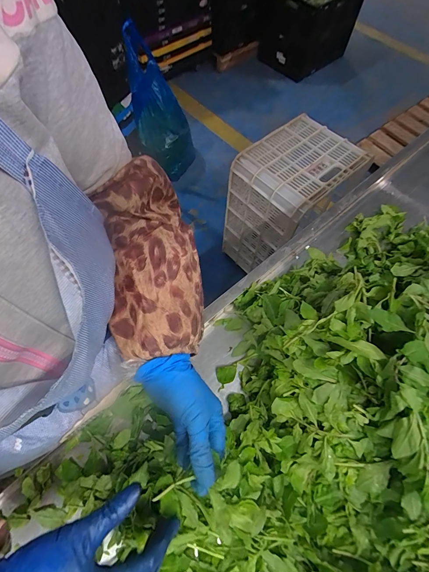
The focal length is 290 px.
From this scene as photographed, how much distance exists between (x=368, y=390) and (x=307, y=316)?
3.90 inches

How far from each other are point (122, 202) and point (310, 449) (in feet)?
1.095

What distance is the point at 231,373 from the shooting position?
41.6 cm

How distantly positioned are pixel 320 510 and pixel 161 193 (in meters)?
0.389

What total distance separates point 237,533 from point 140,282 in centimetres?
29.6

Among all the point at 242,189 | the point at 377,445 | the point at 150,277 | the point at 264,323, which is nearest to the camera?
the point at 150,277

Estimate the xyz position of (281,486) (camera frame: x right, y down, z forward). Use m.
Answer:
(0.075, 0.227, 0.326)

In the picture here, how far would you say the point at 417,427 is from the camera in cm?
27.0

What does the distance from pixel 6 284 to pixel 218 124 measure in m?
1.942

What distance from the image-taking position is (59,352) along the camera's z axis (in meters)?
0.242

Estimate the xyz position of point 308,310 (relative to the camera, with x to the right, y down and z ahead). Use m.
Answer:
(0.113, 0.030, 0.348)

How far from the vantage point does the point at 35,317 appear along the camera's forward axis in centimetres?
18.9

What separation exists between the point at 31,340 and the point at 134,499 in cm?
16.2

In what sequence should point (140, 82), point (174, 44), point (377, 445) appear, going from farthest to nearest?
point (174, 44) > point (140, 82) > point (377, 445)

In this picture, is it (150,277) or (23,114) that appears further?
(150,277)

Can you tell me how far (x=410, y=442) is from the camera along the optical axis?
0.270 m

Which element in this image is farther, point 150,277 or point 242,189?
point 242,189

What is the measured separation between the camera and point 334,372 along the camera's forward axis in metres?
0.330

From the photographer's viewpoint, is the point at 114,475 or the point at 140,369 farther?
the point at 114,475

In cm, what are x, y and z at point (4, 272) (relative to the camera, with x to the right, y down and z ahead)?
(-12.0, -0.8, 16.3)

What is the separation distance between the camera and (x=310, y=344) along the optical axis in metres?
0.343

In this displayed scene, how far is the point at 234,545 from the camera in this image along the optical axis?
32.5cm

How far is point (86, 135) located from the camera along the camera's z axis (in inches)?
9.46
